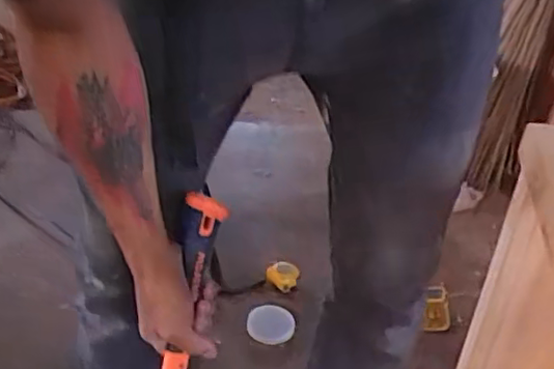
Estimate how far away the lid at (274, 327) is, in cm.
128.0
